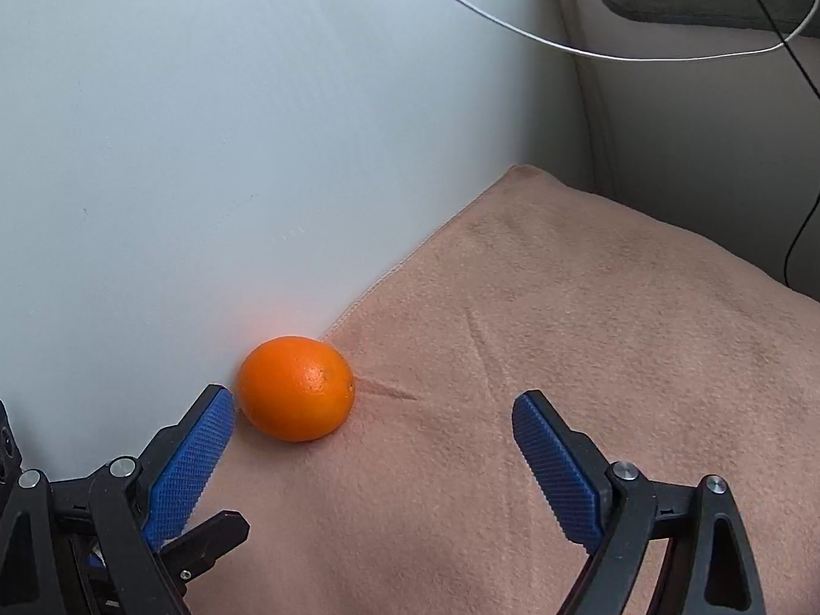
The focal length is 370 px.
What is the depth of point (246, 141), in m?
0.182
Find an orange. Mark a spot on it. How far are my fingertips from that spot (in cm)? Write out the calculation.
Where the fingertips would meet: pixel (373, 392), depth ≈ 12.9 cm
Orange: pixel (296, 383), depth ≈ 19.5 cm
Forward = object depth - fingertip depth = 19.5 - 12.9 = 6.6 cm
Right of the fingertips ≈ -4.2 cm
Down from the fingertips ≈ 1.5 cm
Total distance = √(forward² + right² + down²) = √(6.6² + (-4.2)² + 1.5²) = 8.0 cm
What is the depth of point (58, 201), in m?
0.136
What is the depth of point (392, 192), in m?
0.247
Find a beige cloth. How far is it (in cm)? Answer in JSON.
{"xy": [406, 552], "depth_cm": 14.7}
